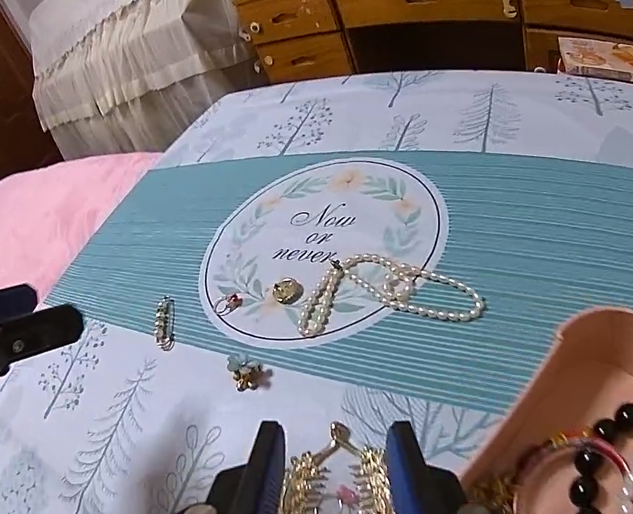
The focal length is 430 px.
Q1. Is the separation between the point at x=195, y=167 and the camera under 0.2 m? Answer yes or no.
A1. No.

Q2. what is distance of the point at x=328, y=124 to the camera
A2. Approximately 0.467 m.

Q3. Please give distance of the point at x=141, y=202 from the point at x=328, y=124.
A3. Approximately 0.242 m.

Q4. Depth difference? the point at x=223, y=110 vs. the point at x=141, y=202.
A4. Approximately 0.116 m.

